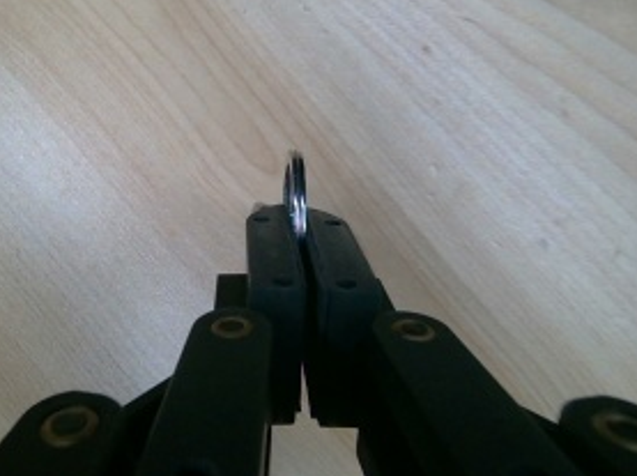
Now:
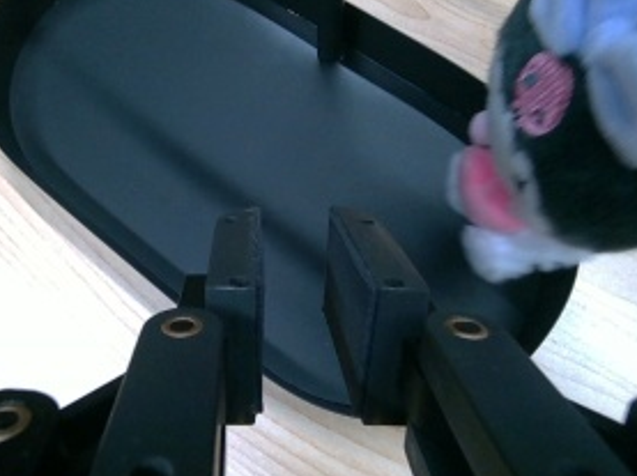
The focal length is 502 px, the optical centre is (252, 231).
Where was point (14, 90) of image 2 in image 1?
out of view
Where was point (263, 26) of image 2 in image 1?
out of view
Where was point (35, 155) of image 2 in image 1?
out of view
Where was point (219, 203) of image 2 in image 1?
out of view
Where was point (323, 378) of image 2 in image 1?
out of view
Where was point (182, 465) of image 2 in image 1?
on the gripper
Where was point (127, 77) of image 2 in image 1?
out of view
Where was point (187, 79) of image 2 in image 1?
out of view
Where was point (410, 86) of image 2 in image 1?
out of view
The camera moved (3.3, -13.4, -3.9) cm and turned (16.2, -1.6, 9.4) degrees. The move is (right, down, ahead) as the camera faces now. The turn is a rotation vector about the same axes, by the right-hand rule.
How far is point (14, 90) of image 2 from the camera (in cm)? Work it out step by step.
Same point in image 1: out of view, so can't triangulate
Depth ≈ 27.3 cm
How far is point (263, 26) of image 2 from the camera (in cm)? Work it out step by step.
Same point in image 1: out of view, so can't triangulate
Depth ≈ 26.2 cm
